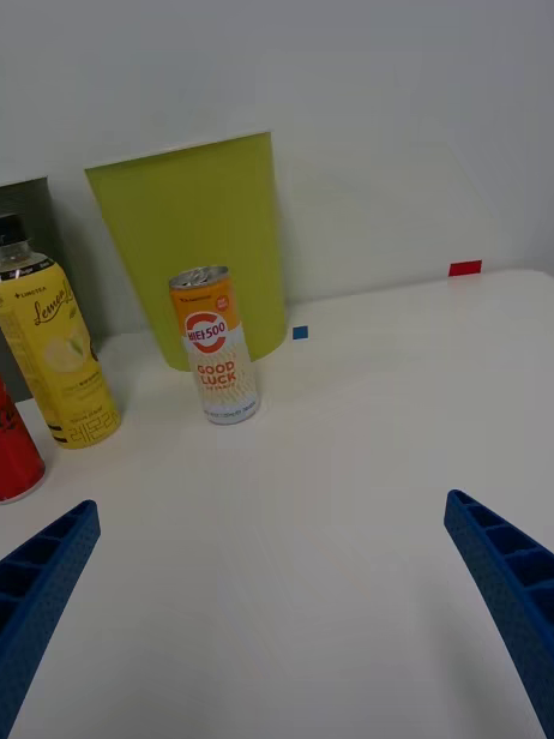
The estimated distance from the yellow-labelled bottle @ (48, 354) to the light green bin @ (197, 234) is 17.5 centimeters.
The nearer to the camera, of the light green bin @ (197, 234) and the yellow-labelled bottle @ (48, 354), is the yellow-labelled bottle.
From the viewpoint of this photo, the red can @ (5, 438) is 36.2 centimeters away.
